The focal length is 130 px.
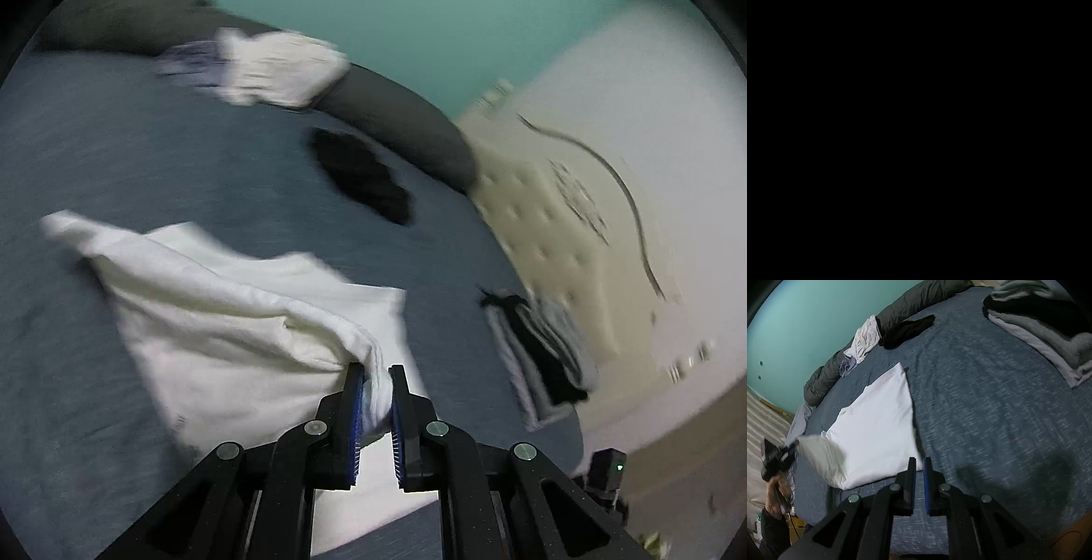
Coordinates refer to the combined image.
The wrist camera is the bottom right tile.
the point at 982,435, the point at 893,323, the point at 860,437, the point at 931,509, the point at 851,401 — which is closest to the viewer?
the point at 931,509

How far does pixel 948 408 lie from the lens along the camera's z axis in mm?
227

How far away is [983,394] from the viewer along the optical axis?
19.5 centimetres

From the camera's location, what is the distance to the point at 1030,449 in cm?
11.9

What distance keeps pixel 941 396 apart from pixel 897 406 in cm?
10.5

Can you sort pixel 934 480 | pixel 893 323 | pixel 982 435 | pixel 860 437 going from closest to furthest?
pixel 934 480
pixel 982 435
pixel 860 437
pixel 893 323

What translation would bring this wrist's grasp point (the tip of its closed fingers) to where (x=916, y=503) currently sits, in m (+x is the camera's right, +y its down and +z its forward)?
(-0.004, 0.079, 0.049)

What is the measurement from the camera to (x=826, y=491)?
0.364 m

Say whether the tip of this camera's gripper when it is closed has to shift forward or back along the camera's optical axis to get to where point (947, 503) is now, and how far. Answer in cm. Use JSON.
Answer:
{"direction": "back", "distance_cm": 6.0}

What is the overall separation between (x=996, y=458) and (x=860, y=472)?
26.8cm

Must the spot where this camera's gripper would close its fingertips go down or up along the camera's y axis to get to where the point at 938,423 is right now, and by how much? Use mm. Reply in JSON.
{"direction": "up", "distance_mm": 44}

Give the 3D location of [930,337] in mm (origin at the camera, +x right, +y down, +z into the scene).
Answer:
(41, -327, 396)

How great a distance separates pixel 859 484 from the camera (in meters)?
0.262

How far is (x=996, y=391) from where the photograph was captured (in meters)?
0.183

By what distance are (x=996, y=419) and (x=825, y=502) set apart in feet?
1.872

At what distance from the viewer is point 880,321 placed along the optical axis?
2.174 feet

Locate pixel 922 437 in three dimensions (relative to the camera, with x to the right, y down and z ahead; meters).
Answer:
(0.006, 0.016, 0.230)

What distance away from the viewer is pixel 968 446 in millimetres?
173

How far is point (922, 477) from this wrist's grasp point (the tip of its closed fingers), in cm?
7.9

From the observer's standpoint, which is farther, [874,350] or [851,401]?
[874,350]

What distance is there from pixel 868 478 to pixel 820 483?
1.295 ft

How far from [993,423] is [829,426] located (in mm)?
692

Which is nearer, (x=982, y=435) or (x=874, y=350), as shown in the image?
(x=982, y=435)

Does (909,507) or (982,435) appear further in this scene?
(982,435)

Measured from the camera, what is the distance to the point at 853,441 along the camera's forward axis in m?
0.359

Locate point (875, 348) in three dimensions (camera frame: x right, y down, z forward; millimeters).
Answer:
(-288, -528, 729)

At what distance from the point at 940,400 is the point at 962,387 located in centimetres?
5.0
